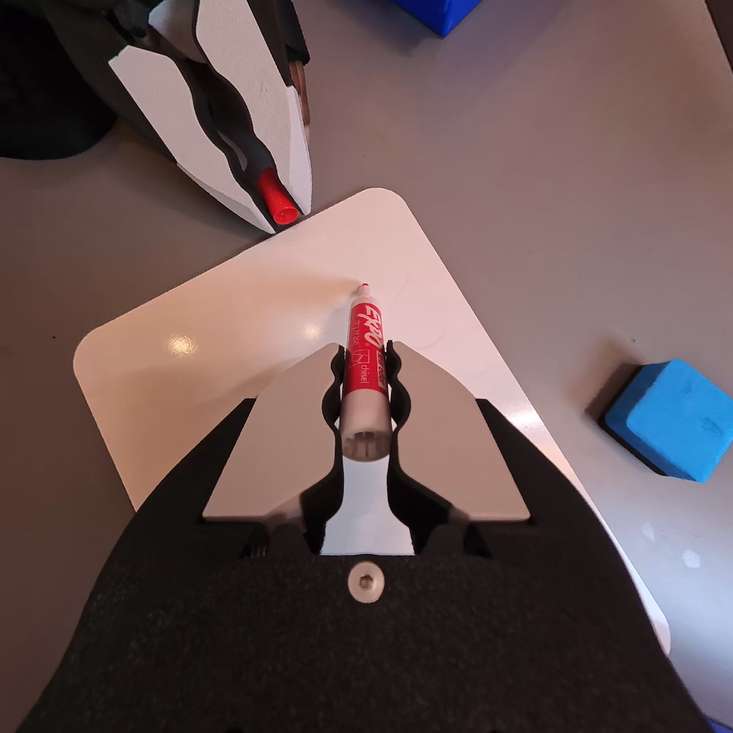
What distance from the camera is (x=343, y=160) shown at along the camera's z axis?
208 millimetres

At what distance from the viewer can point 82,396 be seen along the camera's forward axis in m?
0.186

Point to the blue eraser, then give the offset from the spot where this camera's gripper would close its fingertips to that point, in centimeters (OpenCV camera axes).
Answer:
(674, 416), offset (16.5, 3.5, 2.1)

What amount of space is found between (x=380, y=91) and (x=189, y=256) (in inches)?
6.88

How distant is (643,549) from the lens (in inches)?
6.89

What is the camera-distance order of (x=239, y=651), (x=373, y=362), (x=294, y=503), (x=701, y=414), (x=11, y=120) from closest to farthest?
(x=239, y=651), (x=294, y=503), (x=373, y=362), (x=701, y=414), (x=11, y=120)

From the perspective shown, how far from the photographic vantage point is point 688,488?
18.0 centimetres

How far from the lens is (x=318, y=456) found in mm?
76

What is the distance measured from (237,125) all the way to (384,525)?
280mm

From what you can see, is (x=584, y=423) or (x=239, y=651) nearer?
(x=239, y=651)

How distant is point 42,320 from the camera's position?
193 millimetres

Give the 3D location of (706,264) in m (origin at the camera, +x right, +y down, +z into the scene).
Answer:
(0.220, -0.066, 0.199)

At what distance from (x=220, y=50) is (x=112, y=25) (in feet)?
0.150

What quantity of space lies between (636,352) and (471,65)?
0.227 metres

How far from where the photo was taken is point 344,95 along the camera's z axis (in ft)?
0.705

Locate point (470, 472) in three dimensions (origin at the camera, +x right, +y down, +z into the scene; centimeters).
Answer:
(2.4, 2.5, 7.2)

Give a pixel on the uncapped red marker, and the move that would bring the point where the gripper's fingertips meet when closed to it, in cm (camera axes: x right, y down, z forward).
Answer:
(363, 349), offset (-0.1, 0.1, -1.8)

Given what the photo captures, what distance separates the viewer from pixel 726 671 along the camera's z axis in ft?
0.547

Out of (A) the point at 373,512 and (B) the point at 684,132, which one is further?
(B) the point at 684,132
